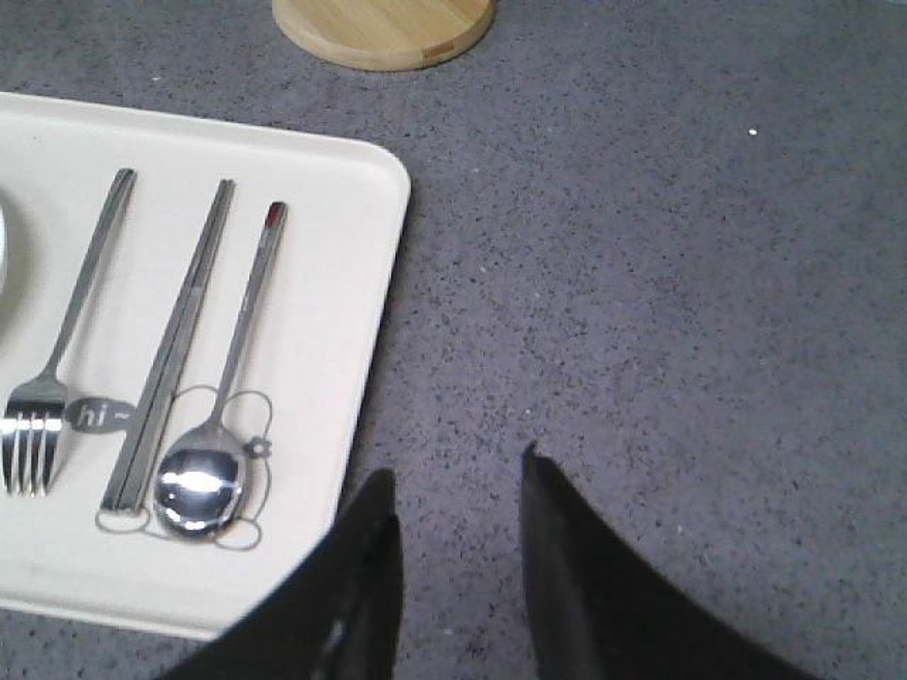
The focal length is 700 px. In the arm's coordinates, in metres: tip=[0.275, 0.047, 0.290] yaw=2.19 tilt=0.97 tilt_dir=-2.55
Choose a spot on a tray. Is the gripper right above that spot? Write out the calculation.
Tray: at (139, 580)
Going straight down, the gripper lands: below the picture
Offset right in the picture ~ -0.121 m
Offset up in the picture ~ 0.036 m
Picture right, in the arm's axes = (cos(yaw), sin(yaw)) = (cos(2.19), sin(2.19)) = (-0.580, 0.814)
Picture up, in the arm's axes = (-sin(yaw), cos(yaw)) = (-0.814, -0.580)
Move = offset right * picture right + offset up * picture up = -0.121 * (-0.580, 0.814) + 0.036 * (-0.814, -0.580) = (0.041, -0.119) m
Target = tip + move = (0.275, 0.047) + (0.041, -0.119) = (0.316, -0.072) m
Distance to move = sqrt(0.041**2 + (-0.119)**2) = 0.126 m
Lined up (within 0.02 m)? 0.126 >= 0.02, so no
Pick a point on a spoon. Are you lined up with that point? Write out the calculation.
Spoon: at (200, 480)
Going straight down, the gripper lands: below the picture
Offset right in the picture ~ -0.103 m
Offset up in the picture ~ 0.074 m
Picture right, in the arm's axes = (cos(yaw), sin(yaw)) = (cos(2.19), sin(2.19)) = (-0.580, 0.814)
Picture up, in the arm's axes = (-sin(yaw), cos(yaw)) = (-0.814, -0.580)
Move = offset right * picture right + offset up * picture up = -0.103 * (-0.580, 0.814) + 0.074 * (-0.814, -0.580) = (0.000, -0.127) m
Target = tip + move = (0.275, 0.047) + (0.000, -0.127) = (0.275, -0.080) m
Distance to move = sqrt(0.000**2 + (-0.127)**2) = 0.127 m
Lined up (within 0.02 m)? 0.127 >= 0.02, so no
